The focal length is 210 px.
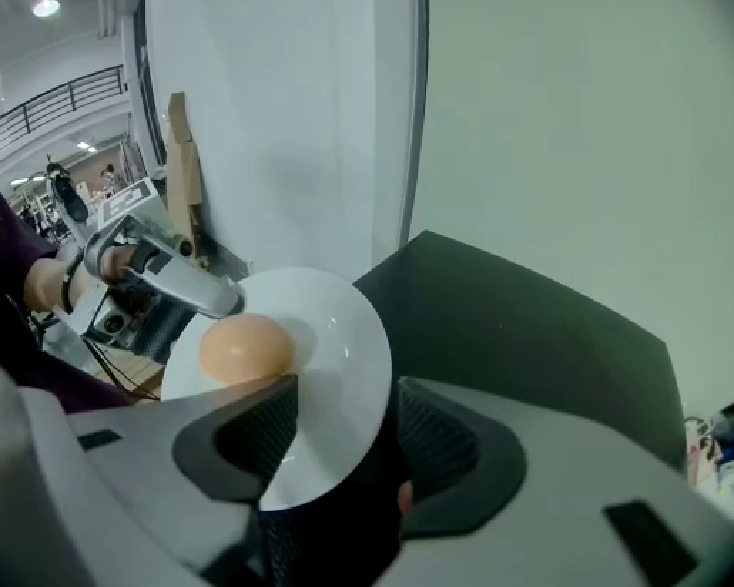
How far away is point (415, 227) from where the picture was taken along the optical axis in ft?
2.06

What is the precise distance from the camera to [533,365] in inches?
5.34

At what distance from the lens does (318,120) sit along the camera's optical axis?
0.44 m

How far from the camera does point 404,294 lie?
197 millimetres

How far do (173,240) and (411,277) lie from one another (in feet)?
0.81

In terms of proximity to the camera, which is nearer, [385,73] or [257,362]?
[257,362]

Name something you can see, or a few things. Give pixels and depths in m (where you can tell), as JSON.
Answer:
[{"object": "plate", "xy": [328, 359]}, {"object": "egg", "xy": [245, 346], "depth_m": 0.091}]

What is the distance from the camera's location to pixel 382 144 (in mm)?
406

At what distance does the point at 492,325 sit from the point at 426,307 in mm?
56

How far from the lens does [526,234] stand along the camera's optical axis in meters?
0.46

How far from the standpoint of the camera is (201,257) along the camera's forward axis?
1270 mm

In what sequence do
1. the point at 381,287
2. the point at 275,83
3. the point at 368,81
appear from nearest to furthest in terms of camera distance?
the point at 381,287 → the point at 368,81 → the point at 275,83

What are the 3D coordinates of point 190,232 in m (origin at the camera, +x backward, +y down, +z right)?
(-1.152, -0.394, -1.199)

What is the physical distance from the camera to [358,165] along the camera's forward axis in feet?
1.42

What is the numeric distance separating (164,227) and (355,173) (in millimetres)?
407

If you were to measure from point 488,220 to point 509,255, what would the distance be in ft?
0.36

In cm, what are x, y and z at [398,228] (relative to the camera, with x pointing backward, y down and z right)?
(-64.9, -20.0, 10.0)

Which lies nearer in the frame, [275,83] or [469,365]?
[469,365]
